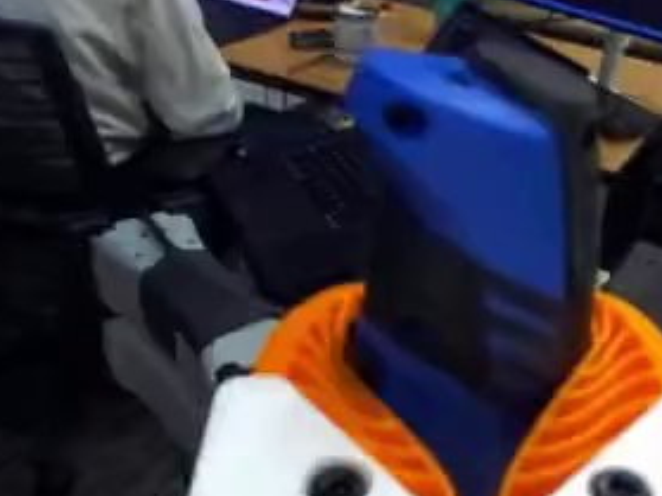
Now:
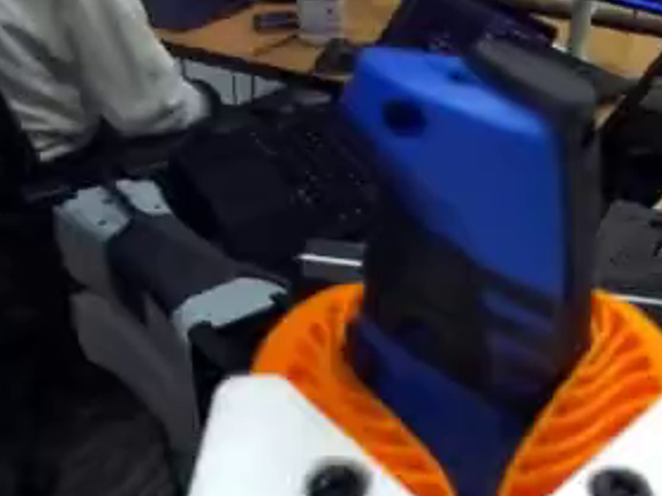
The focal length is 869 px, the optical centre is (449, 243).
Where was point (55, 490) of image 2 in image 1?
[72, 490]
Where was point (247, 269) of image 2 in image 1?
[276, 311]
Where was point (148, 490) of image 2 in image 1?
[162, 495]
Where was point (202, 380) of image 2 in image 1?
hidden
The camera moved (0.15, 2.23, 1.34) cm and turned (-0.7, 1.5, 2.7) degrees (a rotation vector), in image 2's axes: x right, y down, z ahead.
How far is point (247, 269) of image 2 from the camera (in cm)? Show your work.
Same point in image 1: (276, 311)
Lens distortion: small
Without the rotation = (276, 311) rotated by (0.7, -1.5, -2.7) degrees = (256, 309)
Shift in y = 309 - 269 = 40 px
Pixels from centre = 309 - 243 = 66 px
Depth = (focal length * move down - pixels from centre * move ahead) / shift = (869 * 2.23 - 66 * 1.34) / 40 = (1937.87 - 88.44) / 40 = 1849.43 / 40 = 46.2 cm
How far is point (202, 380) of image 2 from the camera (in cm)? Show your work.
Same point in image 1: hidden, so can't triangulate
Estimated depth: about 41.8 cm
